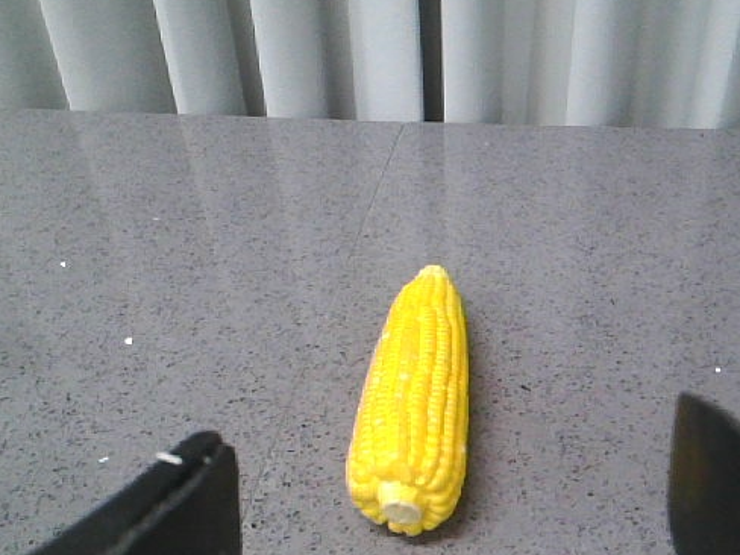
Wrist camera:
Prompt: What's the horizontal offset of the corn @ column 407, row 455 from the tool tip in this view in cm? No need to be exact.
Response: Left: 2 centimeters.

Prompt: How far ahead of the fingertips, in the direction they point, is the corn @ column 407, row 455 in cm? No need to be exact.
Response: 16 centimeters.

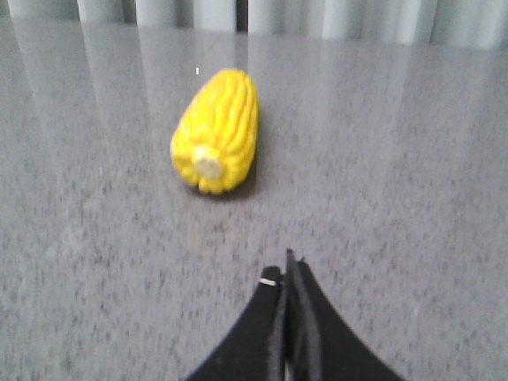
Prompt: What's the horizontal offset of the corn @ column 215, row 138 from the tool tip in this view in cm? No need to be exact.
Response: Left: 4 centimeters.

Prompt: How far ahead of the fingertips, in the direction they point, is the corn @ column 215, row 138 in cm? No need to be exact.
Response: 15 centimeters.

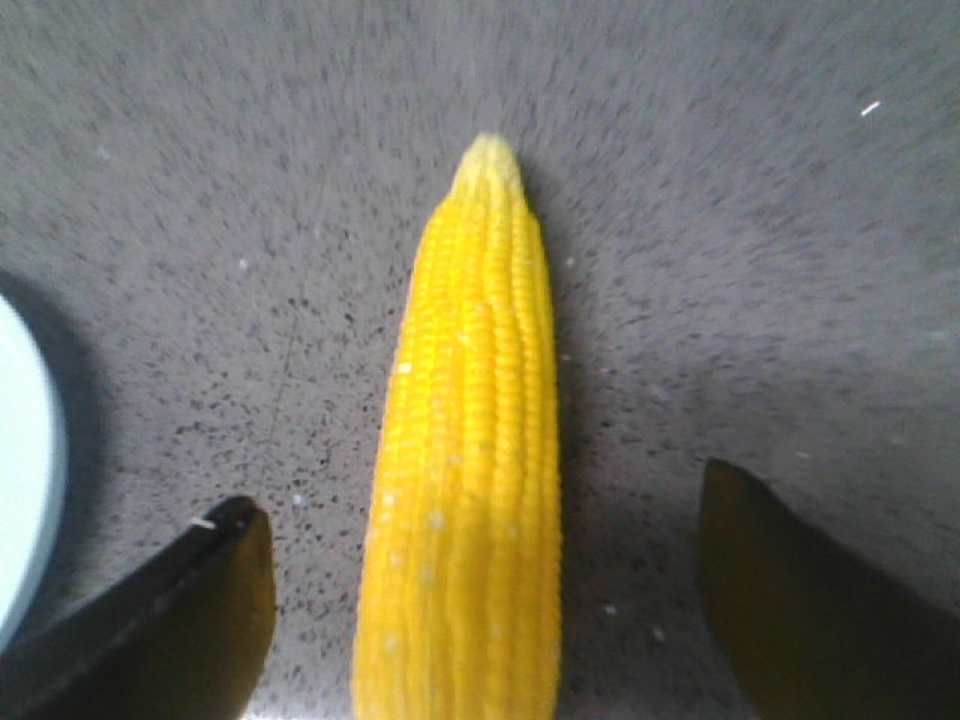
Prompt: What's the horizontal offset of the plate @ column 32, row 419 from the tool tip in this view in cm? No need to be exact.
Response: Left: 15 centimeters.

Prompt: How far ahead of the fingertips, in the direction they point, is the plate @ column 32, row 419 in cm? No need to be exact.
Response: 12 centimeters.

